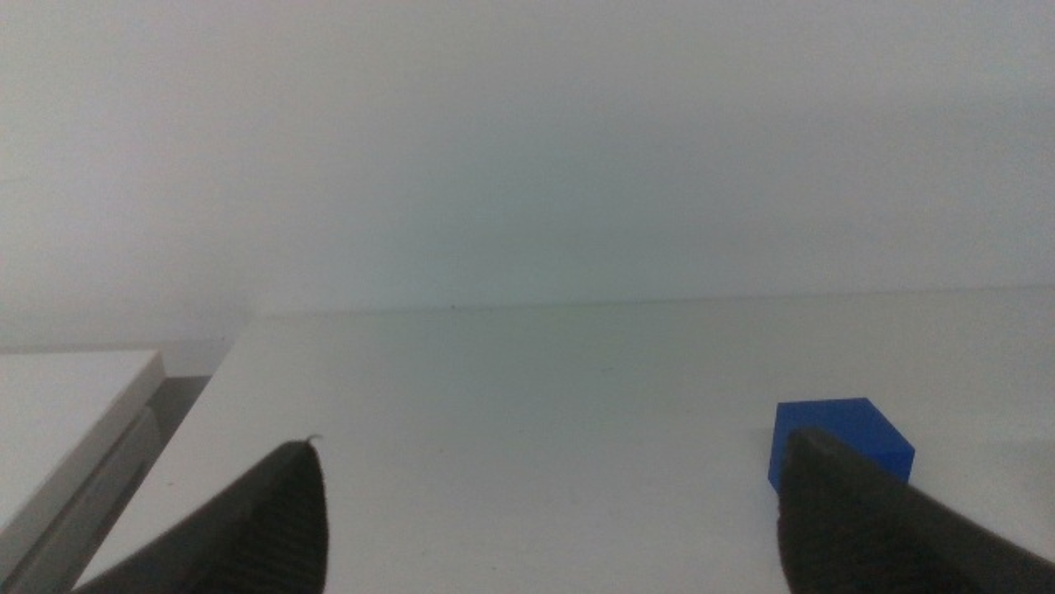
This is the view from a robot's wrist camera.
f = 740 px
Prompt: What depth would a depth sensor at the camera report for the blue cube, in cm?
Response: 39.1 centimeters

